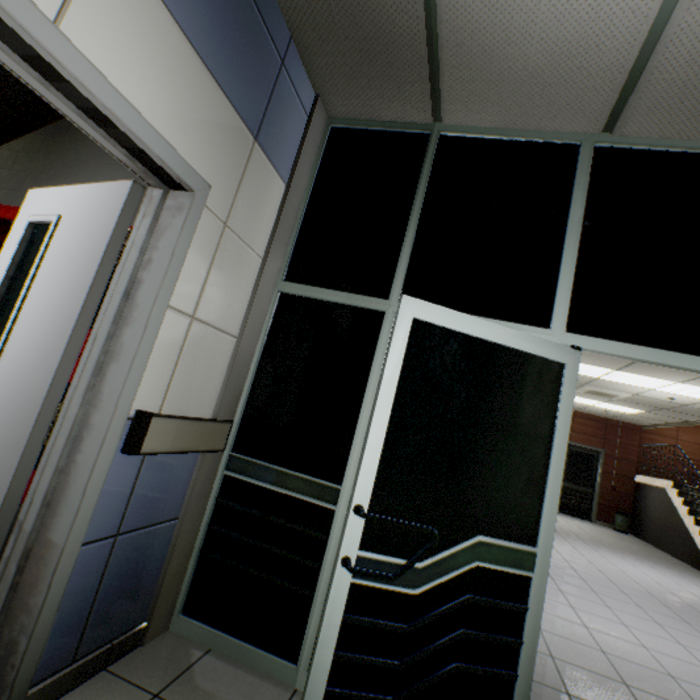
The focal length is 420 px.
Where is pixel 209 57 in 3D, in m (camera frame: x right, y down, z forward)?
(-0.60, -1.26, 1.75)

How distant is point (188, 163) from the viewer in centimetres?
174

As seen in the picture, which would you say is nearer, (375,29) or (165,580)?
(375,29)

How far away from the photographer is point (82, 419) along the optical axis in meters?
1.71

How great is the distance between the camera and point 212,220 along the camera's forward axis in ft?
6.61

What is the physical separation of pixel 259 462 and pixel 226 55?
2.08m

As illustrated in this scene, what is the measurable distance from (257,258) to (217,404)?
87 centimetres

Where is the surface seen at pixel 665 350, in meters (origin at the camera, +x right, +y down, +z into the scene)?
(1.60, 0.00, 2.09)

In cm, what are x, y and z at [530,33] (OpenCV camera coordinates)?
(86, -151, 190)

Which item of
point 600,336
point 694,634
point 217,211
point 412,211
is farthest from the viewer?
point 694,634

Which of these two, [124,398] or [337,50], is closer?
[124,398]

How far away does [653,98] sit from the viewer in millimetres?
2054

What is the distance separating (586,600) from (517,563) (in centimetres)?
390

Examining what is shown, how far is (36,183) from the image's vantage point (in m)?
3.22

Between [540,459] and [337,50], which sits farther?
[337,50]

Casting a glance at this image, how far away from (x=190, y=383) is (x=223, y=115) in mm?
1294

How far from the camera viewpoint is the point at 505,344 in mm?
2127

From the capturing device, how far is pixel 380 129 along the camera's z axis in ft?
9.09

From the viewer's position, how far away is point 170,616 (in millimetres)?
2405

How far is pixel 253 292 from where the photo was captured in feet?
8.17

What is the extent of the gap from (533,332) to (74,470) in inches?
86.8

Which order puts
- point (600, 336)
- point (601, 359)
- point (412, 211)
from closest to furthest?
point (600, 336) < point (412, 211) < point (601, 359)

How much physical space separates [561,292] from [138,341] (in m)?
2.10
